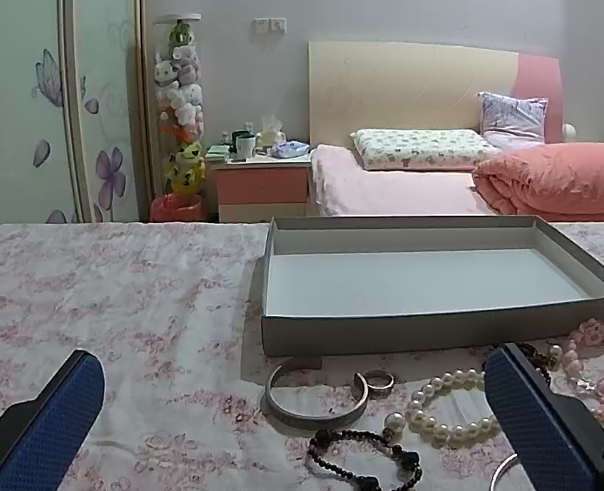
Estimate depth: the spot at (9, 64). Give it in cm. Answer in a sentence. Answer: The distance between the lens and the spot at (9, 64) is 104.8 centimetres.
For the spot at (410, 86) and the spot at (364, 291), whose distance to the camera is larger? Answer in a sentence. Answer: Between the spot at (410, 86) and the spot at (364, 291), the more distant from the lens is the spot at (410, 86).
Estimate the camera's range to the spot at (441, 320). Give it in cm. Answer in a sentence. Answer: The spot at (441, 320) appears at a camera distance of 31.9 centimetres.
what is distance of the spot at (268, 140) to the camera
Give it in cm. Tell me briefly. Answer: The spot at (268, 140) is at a depth of 224.0 centimetres.
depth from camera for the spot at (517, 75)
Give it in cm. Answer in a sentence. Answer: Along the camera's viewing axis, the spot at (517, 75) is 221.9 centimetres out.
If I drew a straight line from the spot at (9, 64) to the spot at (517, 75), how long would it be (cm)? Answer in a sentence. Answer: The spot at (9, 64) and the spot at (517, 75) are 239.1 centimetres apart.
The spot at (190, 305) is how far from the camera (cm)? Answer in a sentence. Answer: The photo places the spot at (190, 305) at a depth of 39.3 centimetres.
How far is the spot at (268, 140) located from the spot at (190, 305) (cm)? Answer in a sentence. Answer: The spot at (268, 140) and the spot at (190, 305) are 193.6 centimetres apart.
